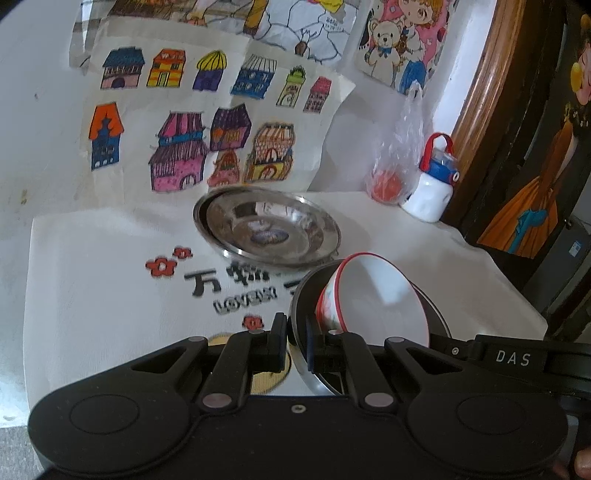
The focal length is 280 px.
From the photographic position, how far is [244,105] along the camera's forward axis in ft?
1.045

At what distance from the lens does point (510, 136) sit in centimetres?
58.2

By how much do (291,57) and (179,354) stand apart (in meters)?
0.373

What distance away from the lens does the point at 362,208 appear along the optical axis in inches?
19.84

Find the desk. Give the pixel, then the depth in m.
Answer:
(92, 288), 0.194 m

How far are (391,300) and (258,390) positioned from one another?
11.7cm

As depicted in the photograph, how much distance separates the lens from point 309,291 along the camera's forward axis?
0.540ft

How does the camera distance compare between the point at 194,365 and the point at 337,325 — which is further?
the point at 337,325

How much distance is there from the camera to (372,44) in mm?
349

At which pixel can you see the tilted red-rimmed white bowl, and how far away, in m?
(377, 299), 0.191 m

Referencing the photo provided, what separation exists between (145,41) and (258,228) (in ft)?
0.872

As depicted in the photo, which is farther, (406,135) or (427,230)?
(427,230)

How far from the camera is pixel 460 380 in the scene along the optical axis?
60 millimetres

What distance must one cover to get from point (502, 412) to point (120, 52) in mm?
368

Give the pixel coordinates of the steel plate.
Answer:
(308,373)

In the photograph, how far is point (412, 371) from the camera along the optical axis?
69 millimetres

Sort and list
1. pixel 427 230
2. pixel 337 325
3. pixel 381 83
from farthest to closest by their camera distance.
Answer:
1. pixel 427 230
2. pixel 381 83
3. pixel 337 325

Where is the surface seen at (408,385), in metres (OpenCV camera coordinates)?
(0.032, 0.038, 0.069)

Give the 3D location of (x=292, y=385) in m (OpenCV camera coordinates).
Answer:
(-0.004, 0.100, 0.194)

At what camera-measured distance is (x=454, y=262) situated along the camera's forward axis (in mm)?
448
